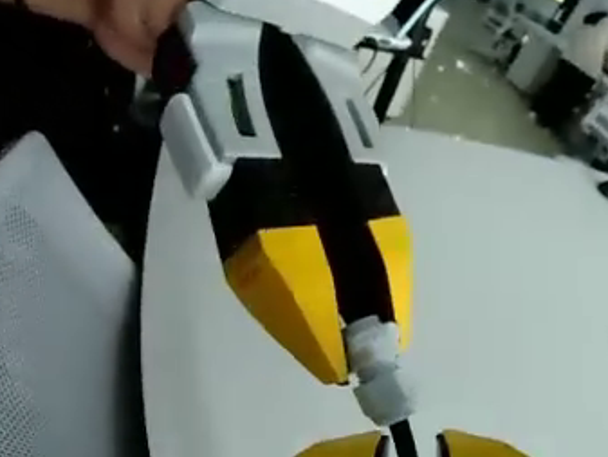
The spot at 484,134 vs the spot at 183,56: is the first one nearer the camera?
no
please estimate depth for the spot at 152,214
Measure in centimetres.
I'd say 38.2 centimeters.
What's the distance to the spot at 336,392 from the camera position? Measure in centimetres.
Close to 29.3 centimeters.
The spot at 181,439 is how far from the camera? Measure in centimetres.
I'd say 24.3 centimeters.
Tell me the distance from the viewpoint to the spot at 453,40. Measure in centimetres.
It's 378.5 centimeters away.
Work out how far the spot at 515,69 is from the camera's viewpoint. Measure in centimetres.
Estimated at 323.2 centimeters.
